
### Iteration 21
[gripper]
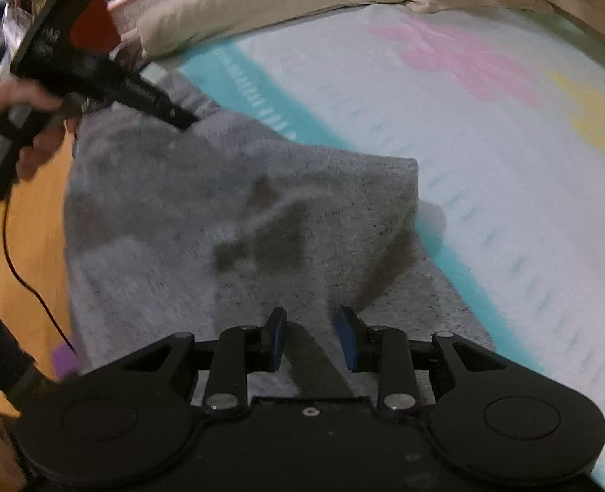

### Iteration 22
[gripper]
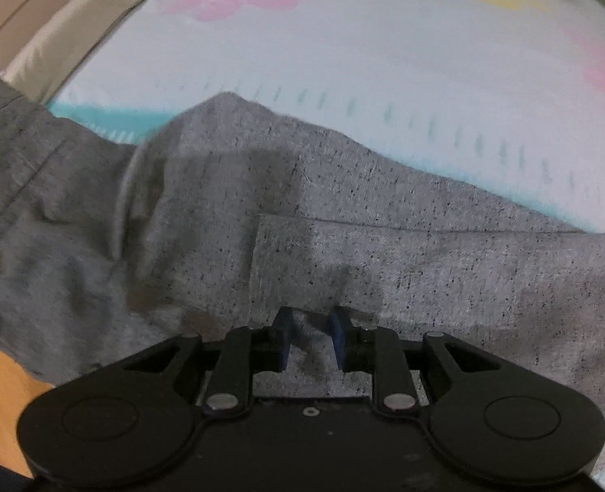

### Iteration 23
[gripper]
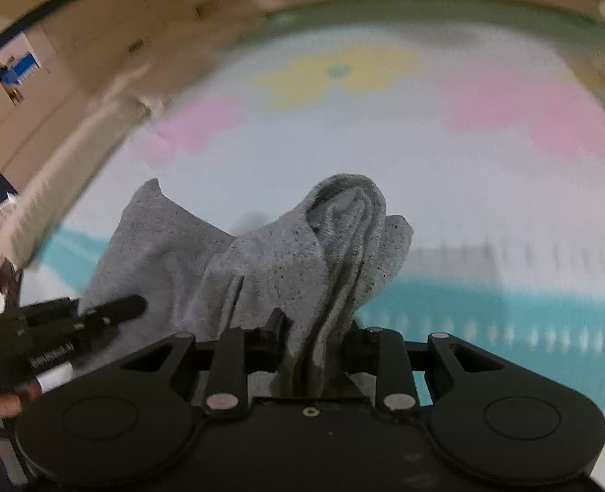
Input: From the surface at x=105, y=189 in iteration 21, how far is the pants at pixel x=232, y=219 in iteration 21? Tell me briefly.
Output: About 14.1 cm apart.
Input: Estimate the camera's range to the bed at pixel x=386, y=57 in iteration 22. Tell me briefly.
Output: Maybe 21.4 cm.
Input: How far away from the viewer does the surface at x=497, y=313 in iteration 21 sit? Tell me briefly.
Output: I'd estimate 14.8 cm.
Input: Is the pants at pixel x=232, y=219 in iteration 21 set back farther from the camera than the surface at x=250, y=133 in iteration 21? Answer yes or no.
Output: No.
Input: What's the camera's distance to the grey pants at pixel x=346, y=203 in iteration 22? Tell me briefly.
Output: 17.8 cm or so.
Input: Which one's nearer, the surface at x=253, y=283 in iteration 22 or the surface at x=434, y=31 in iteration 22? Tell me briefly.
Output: I'd say the surface at x=253, y=283 in iteration 22.
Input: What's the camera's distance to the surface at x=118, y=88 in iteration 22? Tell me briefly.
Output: Close to 27.5 cm.
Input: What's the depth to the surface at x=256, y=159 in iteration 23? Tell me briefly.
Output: 42.0 cm or so.
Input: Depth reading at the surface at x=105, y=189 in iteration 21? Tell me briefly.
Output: The surface at x=105, y=189 in iteration 21 sits about 22.1 cm away.
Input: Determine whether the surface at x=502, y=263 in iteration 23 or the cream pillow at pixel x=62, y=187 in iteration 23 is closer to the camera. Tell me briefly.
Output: Closer: the surface at x=502, y=263 in iteration 23
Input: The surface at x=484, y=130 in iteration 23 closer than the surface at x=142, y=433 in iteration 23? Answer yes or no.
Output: No.
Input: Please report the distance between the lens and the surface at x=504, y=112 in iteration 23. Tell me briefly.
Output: Looks like 32.7 cm.
